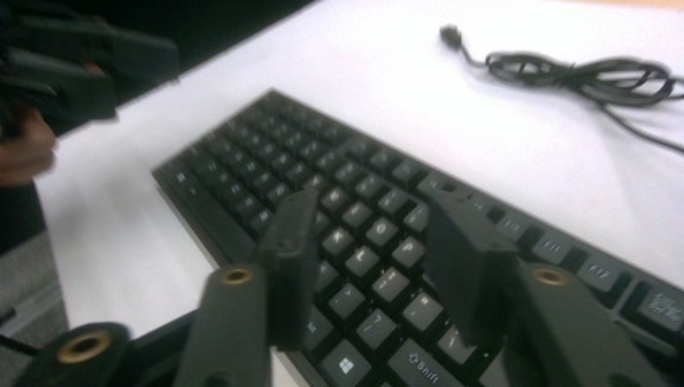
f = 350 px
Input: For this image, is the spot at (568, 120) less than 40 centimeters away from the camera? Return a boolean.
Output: true
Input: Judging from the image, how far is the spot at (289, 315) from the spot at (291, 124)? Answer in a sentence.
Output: My estimate is 21.6 centimeters.
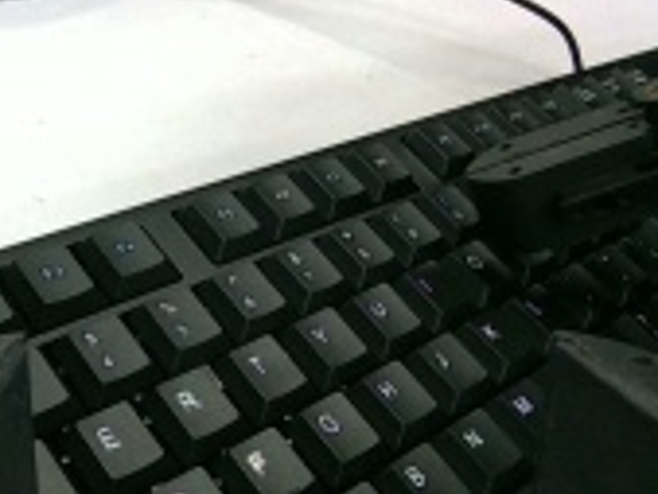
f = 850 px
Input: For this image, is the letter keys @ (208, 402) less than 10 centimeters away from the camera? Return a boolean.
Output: false
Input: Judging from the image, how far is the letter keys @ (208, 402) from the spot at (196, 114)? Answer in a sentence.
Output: My estimate is 12.8 centimeters.
